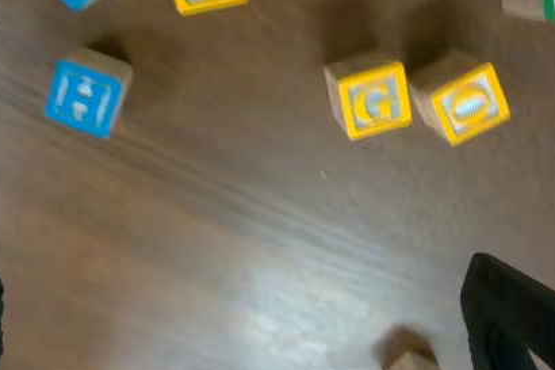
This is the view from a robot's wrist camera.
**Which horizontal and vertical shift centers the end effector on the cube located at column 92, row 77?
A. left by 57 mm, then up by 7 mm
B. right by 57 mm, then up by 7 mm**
A. left by 57 mm, then up by 7 mm

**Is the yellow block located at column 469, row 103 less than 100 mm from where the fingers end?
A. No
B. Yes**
A. No

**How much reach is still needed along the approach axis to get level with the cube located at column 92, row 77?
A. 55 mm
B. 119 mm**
B. 119 mm

